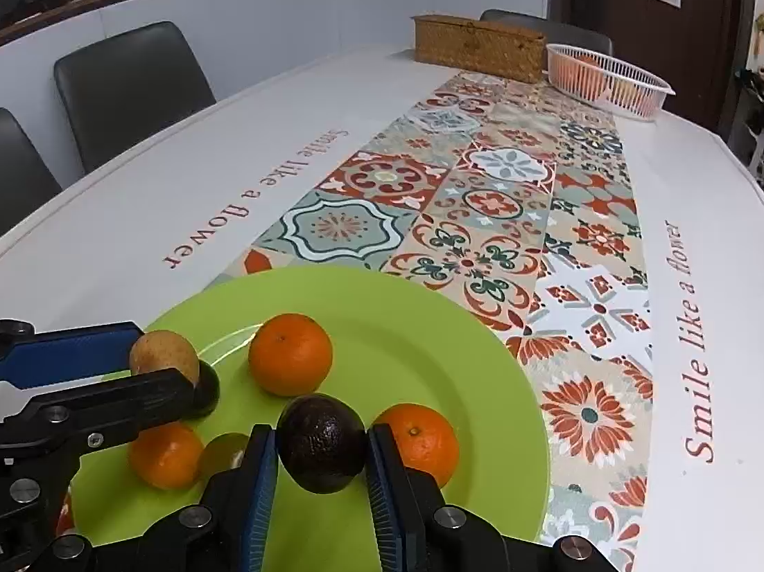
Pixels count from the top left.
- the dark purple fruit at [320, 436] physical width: 27 millimeters
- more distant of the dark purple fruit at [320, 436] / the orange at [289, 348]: the orange
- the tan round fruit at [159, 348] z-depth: 144 millimeters
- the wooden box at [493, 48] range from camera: 630 millimeters
